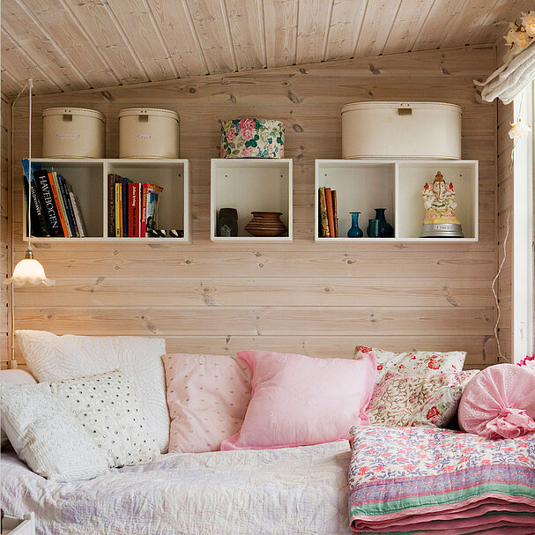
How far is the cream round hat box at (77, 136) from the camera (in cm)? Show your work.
Edge pixels: (42, 132), (104, 132)
Physical size ≈ 26.2 cm
Size in pixels = 104 - 42 = 62 px
Focal length ≈ 790 px
Distance = focal length × physical size / size in pixels = 790 × 26.2 / 62 = 333.8 cm
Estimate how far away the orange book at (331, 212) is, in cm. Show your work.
Edge pixels: (330, 188), (334, 237)
Physical size ≈ 20.9 cm
Size in pixels = √((334 - 330)² + (237 - 188)²) = 49 px
Distance = focal length × physical size / size in pixels = 790 × 20.9 / 49 = 337.0 cm
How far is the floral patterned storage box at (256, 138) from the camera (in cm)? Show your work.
Edge pixels: (220, 138), (284, 138)
Physical size ≈ 27.1 cm
Size in pixels = 284 - 220 = 64 px
Distance = focal length × physical size / size in pixels = 790 × 27.1 / 64 = 334.5 cm
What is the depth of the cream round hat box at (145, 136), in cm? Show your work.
Edge pixels: (119, 133), (179, 133)
Physical size ≈ 25.3 cm
Size in pixels = 179 - 119 = 60 px
Distance = focal length × physical size / size in pixels = 790 × 25.3 / 60 = 333.1 cm
